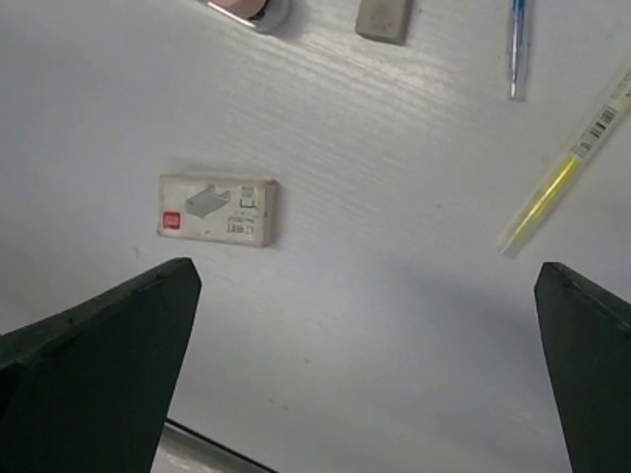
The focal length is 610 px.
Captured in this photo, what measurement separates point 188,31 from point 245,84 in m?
0.040

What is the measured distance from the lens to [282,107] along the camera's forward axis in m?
0.293

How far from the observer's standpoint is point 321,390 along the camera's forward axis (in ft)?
1.007

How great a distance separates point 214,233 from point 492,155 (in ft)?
0.440

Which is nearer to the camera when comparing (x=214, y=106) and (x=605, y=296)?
(x=605, y=296)

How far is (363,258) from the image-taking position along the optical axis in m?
0.291

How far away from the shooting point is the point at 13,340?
0.101 m

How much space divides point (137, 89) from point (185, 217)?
73 mm

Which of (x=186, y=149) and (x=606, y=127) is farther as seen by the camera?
(x=186, y=149)

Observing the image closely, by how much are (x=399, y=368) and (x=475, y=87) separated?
5.39 inches

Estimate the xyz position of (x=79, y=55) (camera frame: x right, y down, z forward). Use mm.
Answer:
(-120, -93, 321)

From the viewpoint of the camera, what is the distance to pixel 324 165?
0.291 meters

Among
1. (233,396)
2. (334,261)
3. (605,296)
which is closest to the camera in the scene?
(605,296)

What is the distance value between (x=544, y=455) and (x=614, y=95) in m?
0.167

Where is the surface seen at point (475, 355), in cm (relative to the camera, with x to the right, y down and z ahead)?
(7.5, 5.6, 28.2)

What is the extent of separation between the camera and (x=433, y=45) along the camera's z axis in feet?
0.880

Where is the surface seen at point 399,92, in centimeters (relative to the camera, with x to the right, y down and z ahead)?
(3.9, -6.7, 27.6)

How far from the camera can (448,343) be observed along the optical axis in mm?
285

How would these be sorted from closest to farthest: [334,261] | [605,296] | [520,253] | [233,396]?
[605,296], [520,253], [334,261], [233,396]

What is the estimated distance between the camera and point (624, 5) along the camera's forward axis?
0.793ft

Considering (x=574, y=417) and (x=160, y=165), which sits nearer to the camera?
(x=574, y=417)

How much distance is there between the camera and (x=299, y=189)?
0.296 metres

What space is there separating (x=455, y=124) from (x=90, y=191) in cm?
19.1
